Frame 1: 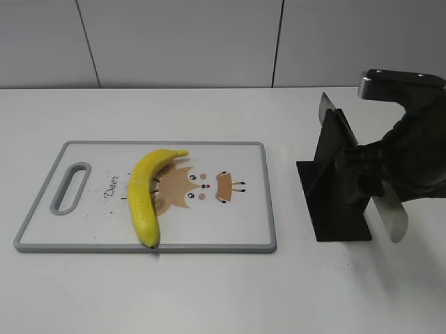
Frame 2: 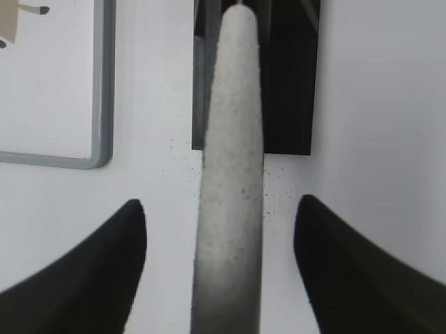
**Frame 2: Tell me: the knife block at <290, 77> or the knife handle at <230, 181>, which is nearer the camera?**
The knife handle.

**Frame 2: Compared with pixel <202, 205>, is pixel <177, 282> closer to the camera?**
No.

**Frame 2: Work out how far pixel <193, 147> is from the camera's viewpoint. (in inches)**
9.1 inches.

